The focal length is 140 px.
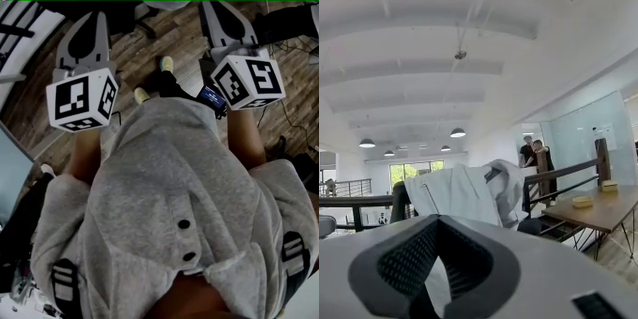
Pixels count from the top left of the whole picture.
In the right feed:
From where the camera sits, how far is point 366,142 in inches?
165.03

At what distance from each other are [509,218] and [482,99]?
5.38 m

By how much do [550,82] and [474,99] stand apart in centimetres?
286.7

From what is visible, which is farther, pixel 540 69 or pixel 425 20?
pixel 540 69

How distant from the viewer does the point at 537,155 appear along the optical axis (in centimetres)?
370.4

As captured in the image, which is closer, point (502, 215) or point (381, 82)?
point (502, 215)

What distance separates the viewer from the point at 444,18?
183.7 cm

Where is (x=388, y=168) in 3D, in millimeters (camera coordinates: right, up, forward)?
(-4231, -496, 5863)

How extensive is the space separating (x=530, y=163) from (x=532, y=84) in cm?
203.3

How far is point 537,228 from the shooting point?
1.437 feet

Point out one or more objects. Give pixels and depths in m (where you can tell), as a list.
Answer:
- garment [463, 191]: 0.233 m
- wooden table [603, 206]

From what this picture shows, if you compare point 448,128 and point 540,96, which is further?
point 448,128

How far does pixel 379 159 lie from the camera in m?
5.74

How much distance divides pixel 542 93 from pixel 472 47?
191.1 centimetres

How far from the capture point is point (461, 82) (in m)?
4.08

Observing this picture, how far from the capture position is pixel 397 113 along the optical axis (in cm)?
459.7

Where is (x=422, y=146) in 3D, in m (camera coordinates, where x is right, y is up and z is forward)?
(-2.776, 0.629, 6.702)

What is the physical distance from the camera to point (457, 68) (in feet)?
11.13
